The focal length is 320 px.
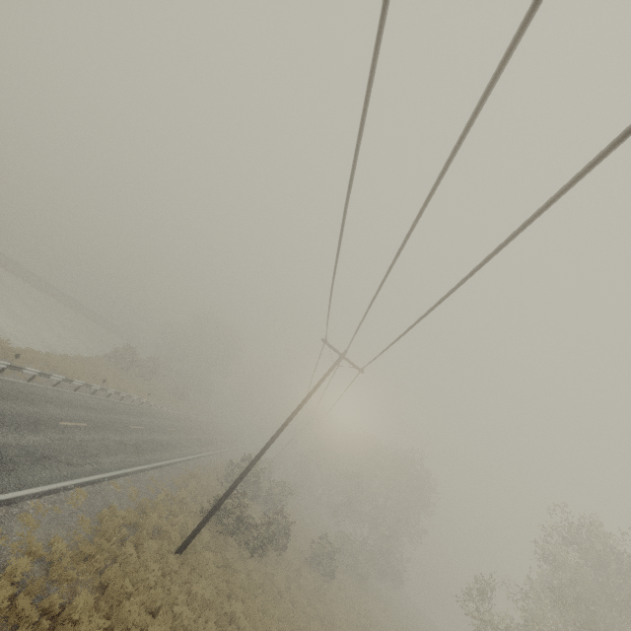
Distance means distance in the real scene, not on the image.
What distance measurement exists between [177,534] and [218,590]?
2.96 metres

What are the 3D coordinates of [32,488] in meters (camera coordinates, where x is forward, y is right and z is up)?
(10.86, -9.76, -5.96)

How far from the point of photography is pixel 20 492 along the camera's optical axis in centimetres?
1034

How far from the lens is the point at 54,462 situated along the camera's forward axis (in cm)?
1288

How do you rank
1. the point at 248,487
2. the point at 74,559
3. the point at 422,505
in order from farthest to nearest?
the point at 422,505
the point at 248,487
the point at 74,559

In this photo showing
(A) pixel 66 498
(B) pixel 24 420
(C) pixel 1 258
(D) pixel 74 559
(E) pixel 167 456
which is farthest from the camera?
(C) pixel 1 258

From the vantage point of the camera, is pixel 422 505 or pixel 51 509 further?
pixel 422 505

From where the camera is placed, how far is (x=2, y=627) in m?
6.98

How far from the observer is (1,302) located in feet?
94.4

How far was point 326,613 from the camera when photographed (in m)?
20.0

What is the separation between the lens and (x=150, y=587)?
450 inches

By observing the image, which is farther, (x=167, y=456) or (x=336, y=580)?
(x=336, y=580)

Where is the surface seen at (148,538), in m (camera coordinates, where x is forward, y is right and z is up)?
(13.20, -6.99, -9.34)

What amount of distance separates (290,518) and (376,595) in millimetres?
17924

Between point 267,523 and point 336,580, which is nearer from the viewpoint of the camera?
point 267,523

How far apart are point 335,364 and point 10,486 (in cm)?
1342

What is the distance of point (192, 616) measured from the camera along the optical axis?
11062 millimetres

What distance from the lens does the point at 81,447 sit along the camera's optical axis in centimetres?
1539
